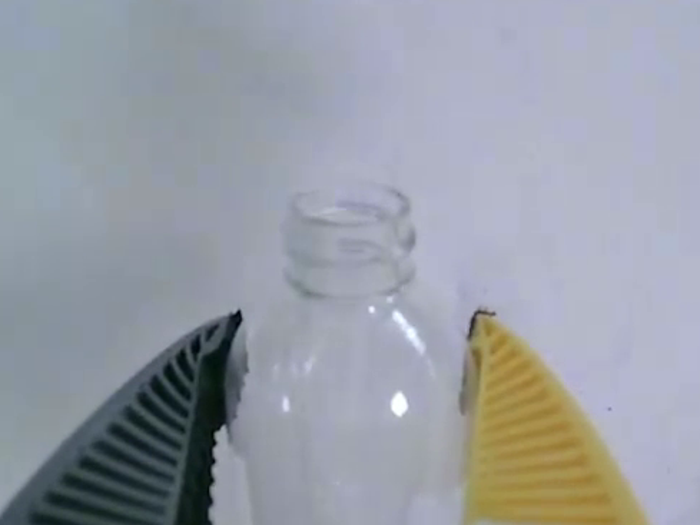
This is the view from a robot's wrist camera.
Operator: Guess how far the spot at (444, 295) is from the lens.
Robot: 24.9cm.
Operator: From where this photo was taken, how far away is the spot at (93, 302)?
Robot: 24.7cm.
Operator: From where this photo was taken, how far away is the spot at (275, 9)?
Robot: 26.8cm.
